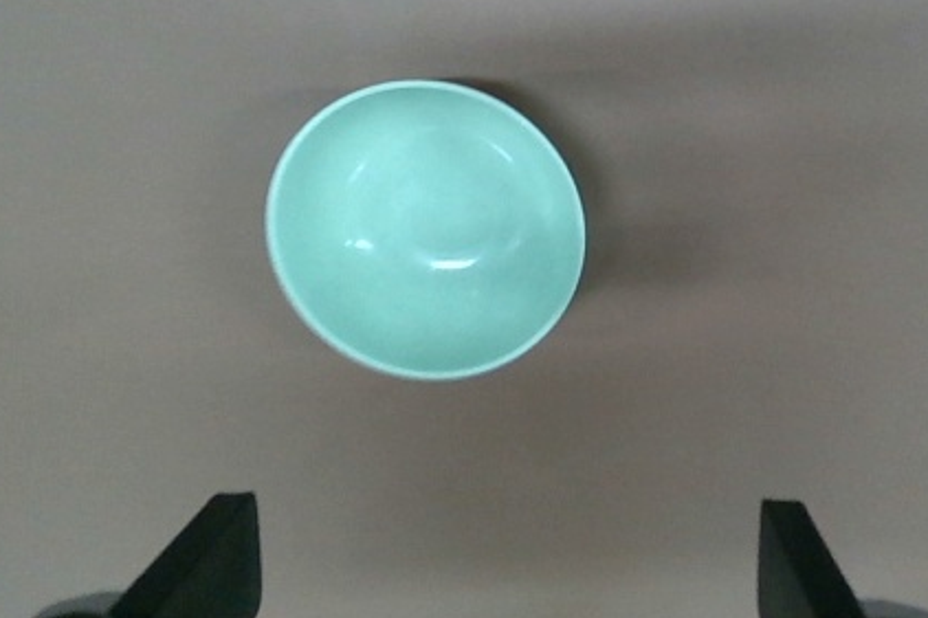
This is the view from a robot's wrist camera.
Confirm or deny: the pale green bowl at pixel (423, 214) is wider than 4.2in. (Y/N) Y.
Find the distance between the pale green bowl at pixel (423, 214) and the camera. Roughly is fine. I'd estimate 40cm.
